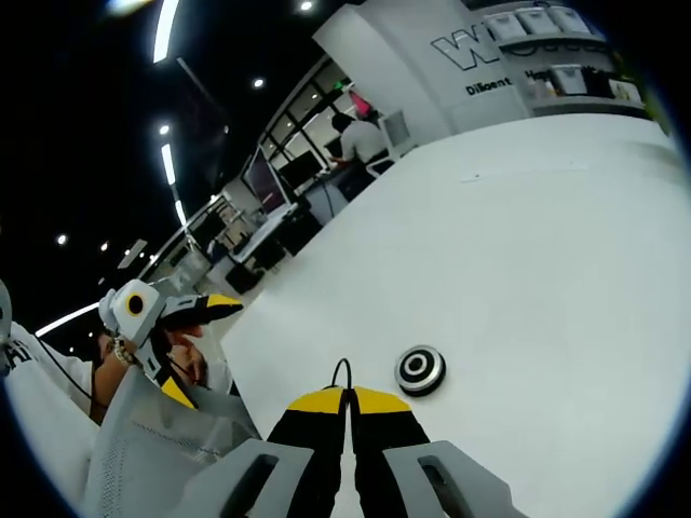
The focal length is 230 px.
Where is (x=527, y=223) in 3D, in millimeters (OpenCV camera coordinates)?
(232, -65, 224)

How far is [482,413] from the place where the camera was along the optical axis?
121mm

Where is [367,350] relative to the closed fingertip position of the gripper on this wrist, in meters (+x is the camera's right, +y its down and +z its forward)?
(0.017, 0.022, 0.115)

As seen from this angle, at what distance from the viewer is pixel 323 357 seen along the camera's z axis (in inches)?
10.67

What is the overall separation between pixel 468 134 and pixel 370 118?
1639mm

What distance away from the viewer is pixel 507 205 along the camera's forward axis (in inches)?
10.74

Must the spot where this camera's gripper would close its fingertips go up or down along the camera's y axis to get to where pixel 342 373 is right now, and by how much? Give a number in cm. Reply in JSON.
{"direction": "down", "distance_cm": 4.7}

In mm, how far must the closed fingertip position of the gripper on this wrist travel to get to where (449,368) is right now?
95

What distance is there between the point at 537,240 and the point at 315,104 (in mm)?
4321

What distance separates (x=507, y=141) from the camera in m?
0.45

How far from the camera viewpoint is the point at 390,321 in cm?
25.5

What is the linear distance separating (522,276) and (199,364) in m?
0.91

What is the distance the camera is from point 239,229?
4219 millimetres

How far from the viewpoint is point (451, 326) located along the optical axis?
0.20 meters

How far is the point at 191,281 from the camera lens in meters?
4.26

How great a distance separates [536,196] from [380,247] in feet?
0.94

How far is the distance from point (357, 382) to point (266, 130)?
5014 millimetres

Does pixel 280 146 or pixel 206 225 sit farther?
pixel 280 146

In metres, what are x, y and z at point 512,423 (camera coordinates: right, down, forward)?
(0.113, 0.103, 0.100)

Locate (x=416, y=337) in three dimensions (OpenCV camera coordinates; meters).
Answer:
(0.068, 0.063, 0.216)

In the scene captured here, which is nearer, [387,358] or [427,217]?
[387,358]

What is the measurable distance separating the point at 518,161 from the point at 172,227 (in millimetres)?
5986

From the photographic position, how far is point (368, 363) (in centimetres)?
22.5

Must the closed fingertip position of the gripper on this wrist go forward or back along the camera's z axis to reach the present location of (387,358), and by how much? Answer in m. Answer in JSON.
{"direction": "forward", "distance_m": 0.091}

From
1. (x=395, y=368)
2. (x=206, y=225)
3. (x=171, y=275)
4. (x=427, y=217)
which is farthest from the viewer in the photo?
(x=171, y=275)

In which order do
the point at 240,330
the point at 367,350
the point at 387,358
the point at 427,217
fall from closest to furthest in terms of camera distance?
the point at 387,358 < the point at 367,350 < the point at 427,217 < the point at 240,330

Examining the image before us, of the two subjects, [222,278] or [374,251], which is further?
[222,278]
